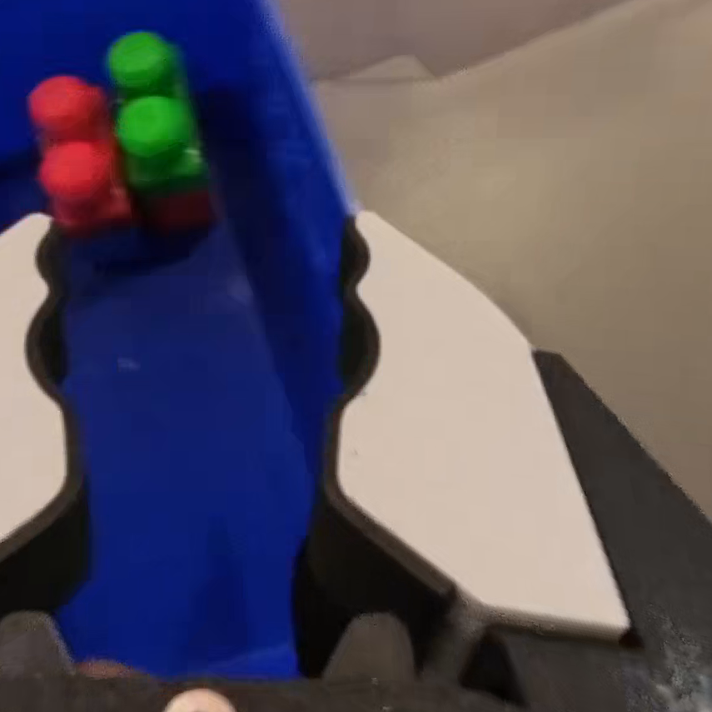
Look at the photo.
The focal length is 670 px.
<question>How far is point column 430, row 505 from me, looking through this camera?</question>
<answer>7.6cm</answer>
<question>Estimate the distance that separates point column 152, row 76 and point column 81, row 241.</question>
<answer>7.7cm</answer>
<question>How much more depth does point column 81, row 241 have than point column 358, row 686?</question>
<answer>21.3cm</answer>
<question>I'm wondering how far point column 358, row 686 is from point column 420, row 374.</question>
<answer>4.3cm</answer>
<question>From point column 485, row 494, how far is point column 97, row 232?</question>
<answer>23.5cm</answer>
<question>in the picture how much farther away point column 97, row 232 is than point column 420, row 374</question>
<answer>17.5cm</answer>
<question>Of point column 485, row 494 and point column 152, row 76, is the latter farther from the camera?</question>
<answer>Yes</answer>
